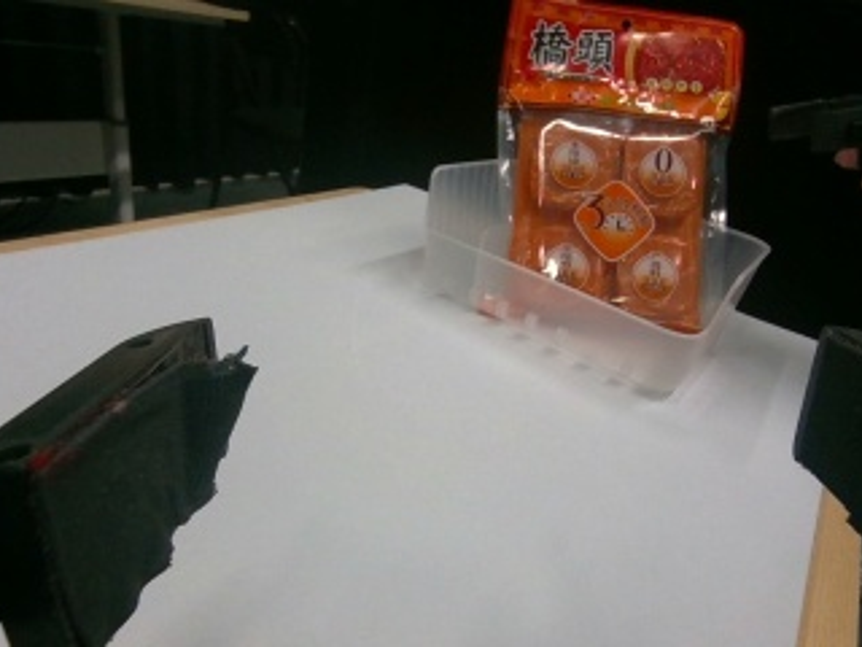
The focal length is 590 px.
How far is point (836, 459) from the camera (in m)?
0.084
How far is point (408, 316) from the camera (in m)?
0.427
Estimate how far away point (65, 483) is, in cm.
6.0
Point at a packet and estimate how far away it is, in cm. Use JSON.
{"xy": [620, 90], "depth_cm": 43.0}
